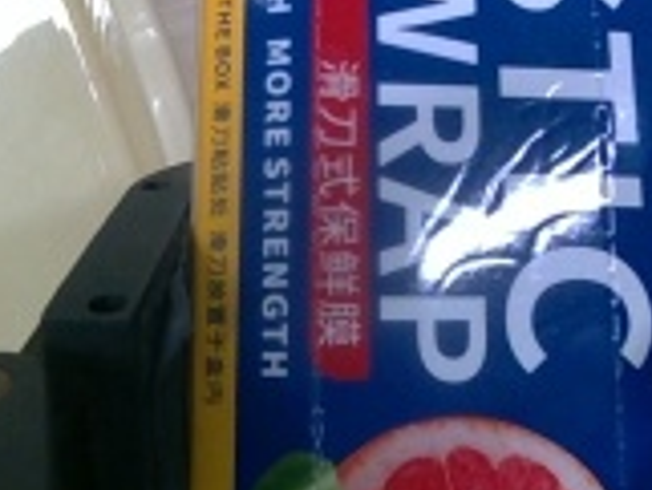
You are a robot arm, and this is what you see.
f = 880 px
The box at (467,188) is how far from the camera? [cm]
I'd estimate 8.5 centimeters.
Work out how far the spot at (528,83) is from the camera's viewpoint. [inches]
The camera is 3.4 inches from the spot at (528,83).
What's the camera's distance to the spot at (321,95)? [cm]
Close to 8.6 centimeters.
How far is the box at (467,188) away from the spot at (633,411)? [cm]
About 2.6 centimeters, straight-line.
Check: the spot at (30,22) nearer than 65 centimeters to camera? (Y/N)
Y
